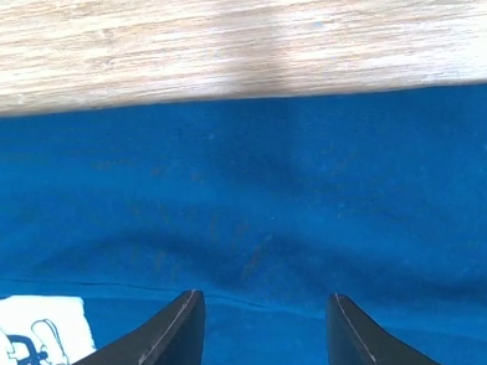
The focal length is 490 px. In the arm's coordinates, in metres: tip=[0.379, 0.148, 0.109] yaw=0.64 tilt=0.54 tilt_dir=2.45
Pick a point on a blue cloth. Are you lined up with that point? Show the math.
Blue cloth: pixel (466, 210)
Spot straight below the gripper: (292, 216)
Error right in the picture ≈ 0.081 m
Error up in the picture ≈ 0.006 m
Picture right, in the arm's axes = (cos(yaw), sin(yaw)) = (cos(0.64), sin(0.64)) = (0.802, 0.597)
Picture up, in the arm's axes = (-sin(yaw), cos(yaw)) = (-0.597, 0.802)
Move = error right × picture right + error up × picture up = 0.081 × (0.802, 0.597) + 0.006 × (-0.597, 0.802) = (0.061, 0.053) m
New position = tip + move = (0.379, 0.148) + (0.061, 0.053) = (0.440, 0.201) m
Length of the move = √(0.061² + 0.053²) = 0.081 m
Lined up (within 0.02 m)? 0.081 ≥ 0.02, so no
